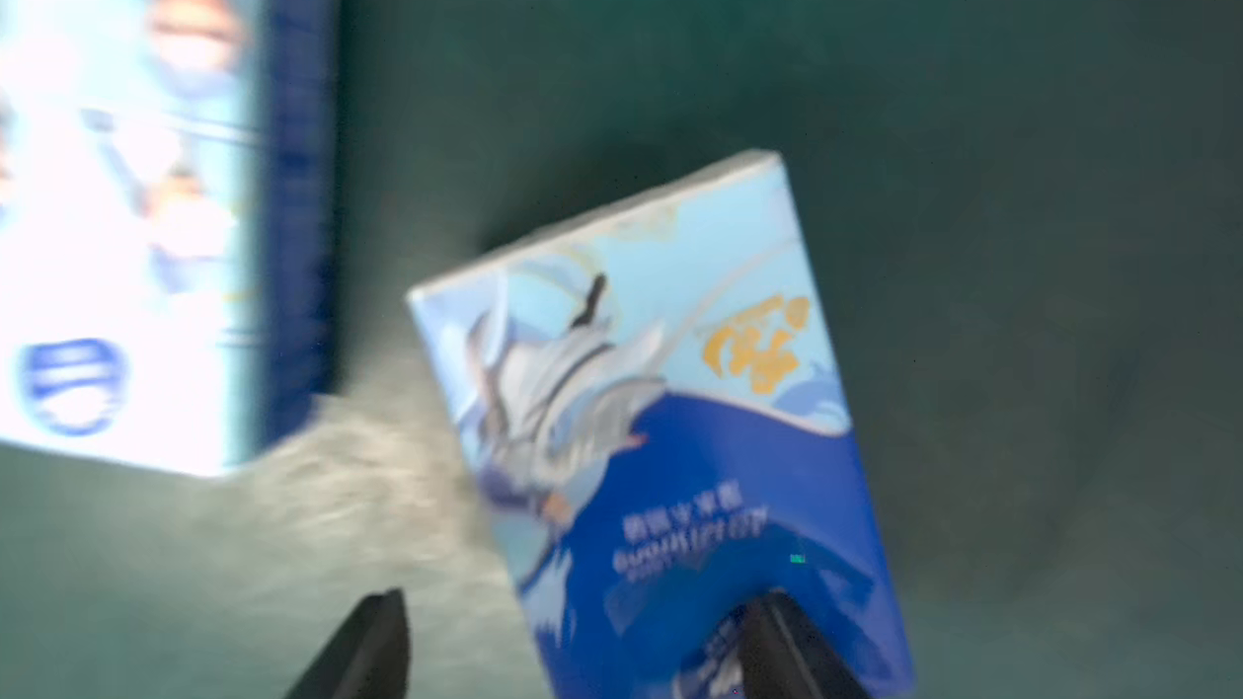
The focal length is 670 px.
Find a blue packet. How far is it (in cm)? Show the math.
Location: (628, 345)
Edge pixels: (497, 541), (849, 412)
Size in the image = sqrt((849 - 497)**2 + (541 - 412)**2) = 375 px
Physical size ~ 4.7 cm
Depth = focal length * physical size / size in the image = 670 * 4.7 / 375 = 8.4 cm
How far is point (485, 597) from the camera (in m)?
0.123
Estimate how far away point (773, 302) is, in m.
0.083
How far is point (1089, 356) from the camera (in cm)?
11.0
